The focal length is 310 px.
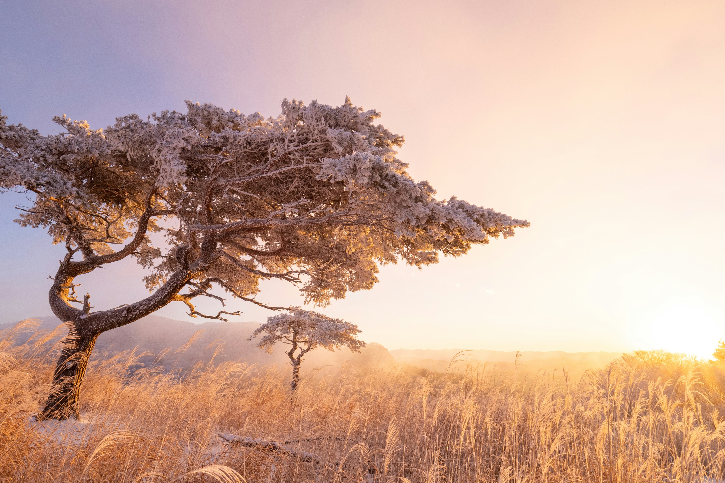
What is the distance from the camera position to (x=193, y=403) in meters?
5.49

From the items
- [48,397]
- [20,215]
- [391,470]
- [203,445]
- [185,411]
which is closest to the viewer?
[203,445]

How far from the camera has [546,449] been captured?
11.2 ft

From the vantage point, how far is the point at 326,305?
10.2 m

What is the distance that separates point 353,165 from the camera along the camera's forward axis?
193 inches

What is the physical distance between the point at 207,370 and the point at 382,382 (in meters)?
4.25

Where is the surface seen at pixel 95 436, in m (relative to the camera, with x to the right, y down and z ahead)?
(-2.88, 2.11, 3.31)

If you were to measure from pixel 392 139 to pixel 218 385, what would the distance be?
20.0 ft

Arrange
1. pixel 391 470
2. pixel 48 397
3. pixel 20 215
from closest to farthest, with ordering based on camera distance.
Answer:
1. pixel 391 470
2. pixel 48 397
3. pixel 20 215

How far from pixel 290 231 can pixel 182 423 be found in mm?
5103

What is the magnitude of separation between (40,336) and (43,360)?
2.06m

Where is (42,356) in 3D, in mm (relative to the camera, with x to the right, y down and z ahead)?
(-8322, 3001, 7977)

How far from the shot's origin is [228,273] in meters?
10.5

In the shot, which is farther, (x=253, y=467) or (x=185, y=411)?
(x=185, y=411)

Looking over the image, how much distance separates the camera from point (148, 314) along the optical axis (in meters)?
8.27

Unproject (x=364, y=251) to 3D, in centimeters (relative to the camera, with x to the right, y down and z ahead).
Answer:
(5, 25, 736)

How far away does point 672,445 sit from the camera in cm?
547

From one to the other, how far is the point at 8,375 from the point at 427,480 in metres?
5.16

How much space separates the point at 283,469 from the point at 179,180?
5449mm

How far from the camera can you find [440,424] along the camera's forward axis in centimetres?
526

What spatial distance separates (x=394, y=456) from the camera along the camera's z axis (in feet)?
13.7

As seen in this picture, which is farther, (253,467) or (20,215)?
(20,215)

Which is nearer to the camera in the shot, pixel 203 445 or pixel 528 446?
pixel 203 445
